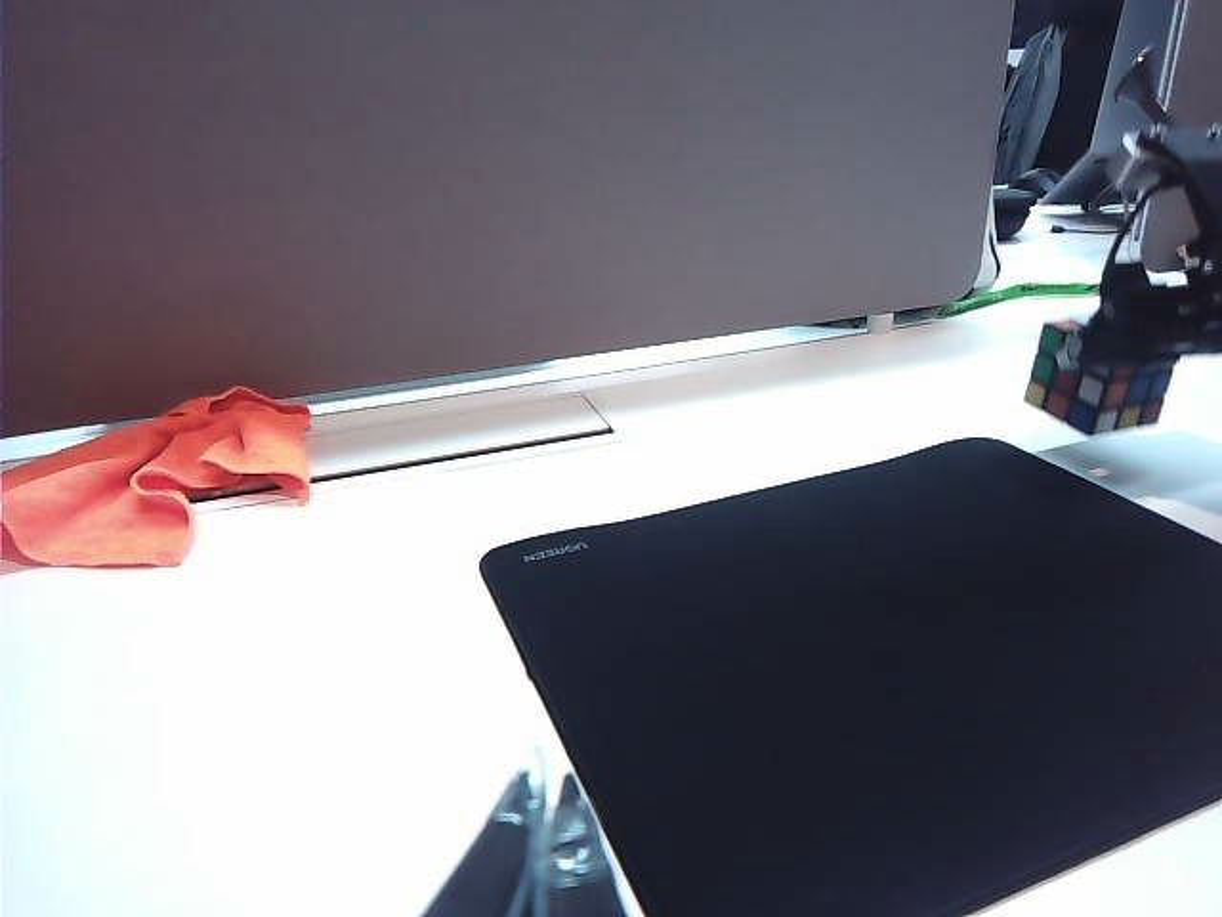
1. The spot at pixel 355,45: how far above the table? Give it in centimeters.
approx. 26.7 centimetres
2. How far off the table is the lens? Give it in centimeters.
approx. 24.5 centimetres
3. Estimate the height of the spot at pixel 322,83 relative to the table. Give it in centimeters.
approx. 24.4 centimetres
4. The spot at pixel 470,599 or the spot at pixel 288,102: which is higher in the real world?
the spot at pixel 288,102
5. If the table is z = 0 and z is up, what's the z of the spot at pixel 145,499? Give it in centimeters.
approx. 1.7 centimetres
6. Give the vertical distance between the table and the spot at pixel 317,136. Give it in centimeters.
approx. 21.0 centimetres
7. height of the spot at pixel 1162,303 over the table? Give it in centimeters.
approx. 12.0 centimetres
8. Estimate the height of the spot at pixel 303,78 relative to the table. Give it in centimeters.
approx. 24.7 centimetres
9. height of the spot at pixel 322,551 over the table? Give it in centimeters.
approx. 0.0 centimetres
